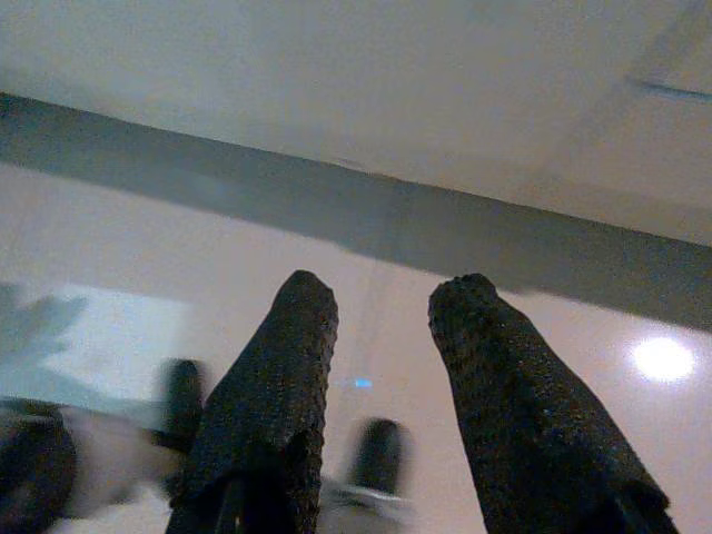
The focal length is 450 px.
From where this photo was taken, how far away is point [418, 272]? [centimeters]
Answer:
About 62.8 cm
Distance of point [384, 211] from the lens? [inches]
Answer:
About 25.5 in
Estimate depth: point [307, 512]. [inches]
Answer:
About 2.6 in
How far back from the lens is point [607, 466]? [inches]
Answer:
About 2.2 in
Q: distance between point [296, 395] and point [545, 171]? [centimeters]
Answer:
About 48.4 cm
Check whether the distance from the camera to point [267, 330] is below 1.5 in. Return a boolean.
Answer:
False
